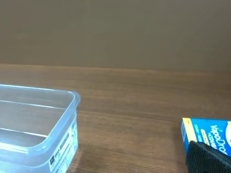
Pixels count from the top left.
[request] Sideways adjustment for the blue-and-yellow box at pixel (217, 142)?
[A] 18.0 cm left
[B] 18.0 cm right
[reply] [B]
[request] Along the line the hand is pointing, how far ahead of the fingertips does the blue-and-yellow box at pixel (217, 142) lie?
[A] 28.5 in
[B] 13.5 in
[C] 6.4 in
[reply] [C]
